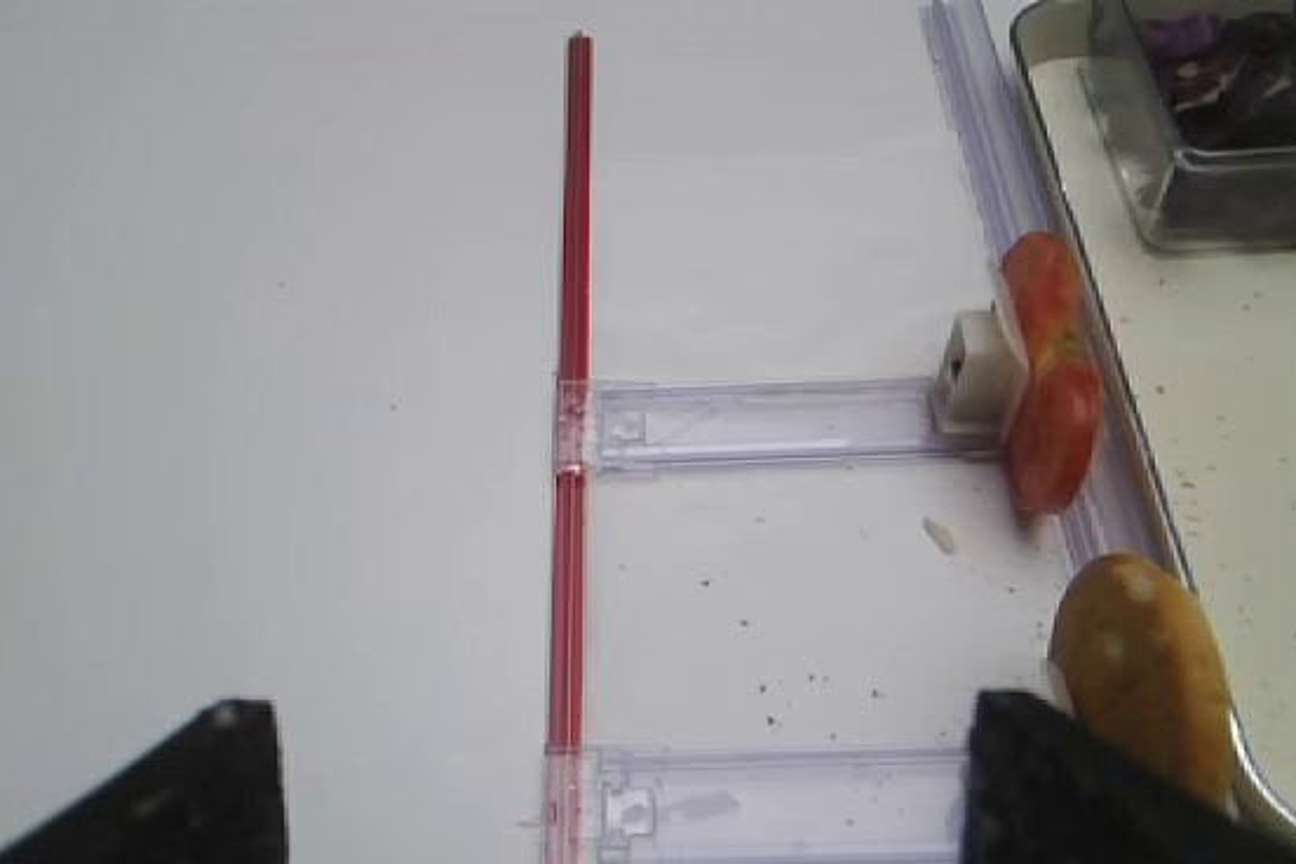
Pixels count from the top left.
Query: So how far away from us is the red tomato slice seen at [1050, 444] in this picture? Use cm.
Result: I'd estimate 34.6 cm.
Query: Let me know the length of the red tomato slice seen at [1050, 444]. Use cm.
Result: around 4.9 cm
